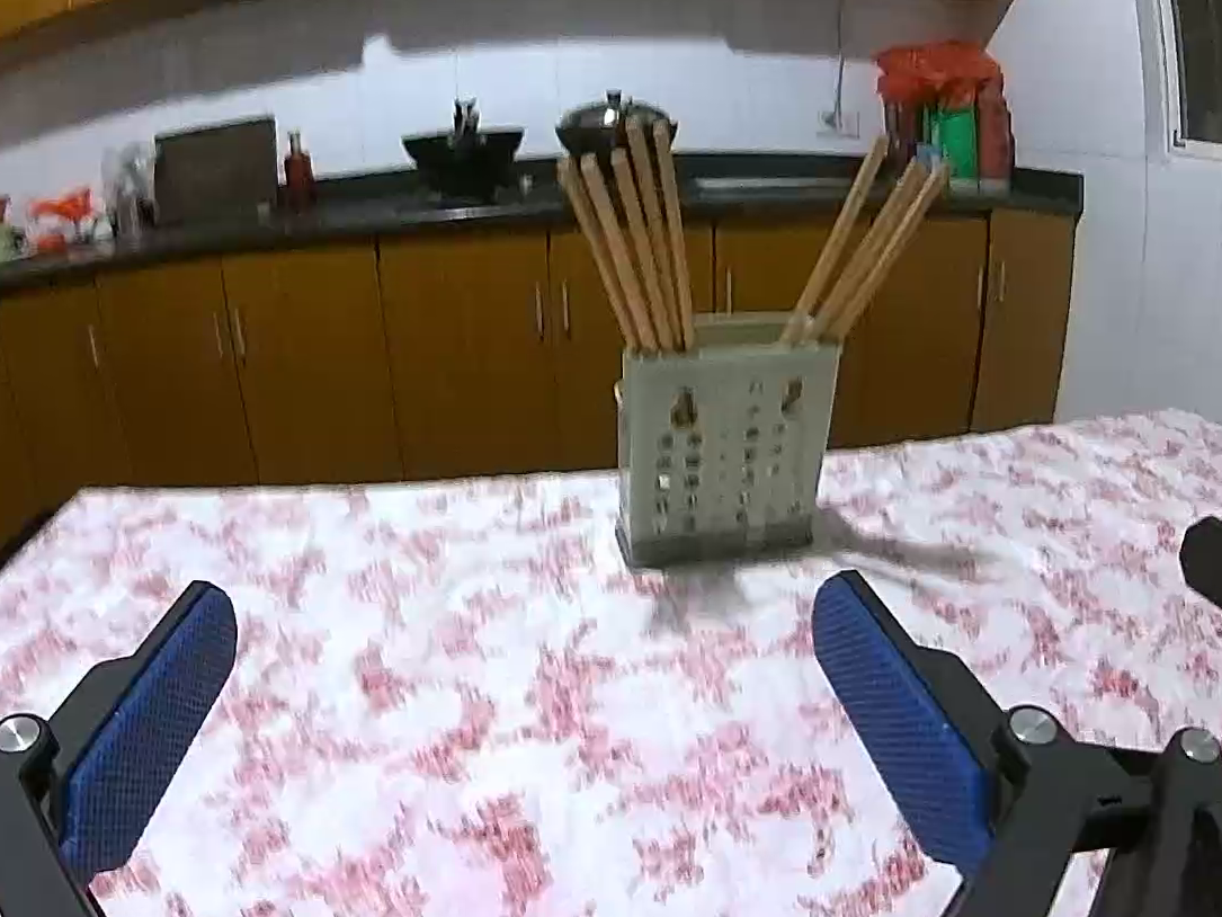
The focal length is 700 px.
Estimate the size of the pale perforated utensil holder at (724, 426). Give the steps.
True span: about 15.9 cm
Opposite edges: (728, 315), (728, 558)
Apparent span = 558 - 315 = 243 px
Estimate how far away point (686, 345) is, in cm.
37.9
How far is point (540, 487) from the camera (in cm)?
54.7
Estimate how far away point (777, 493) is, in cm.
42.3
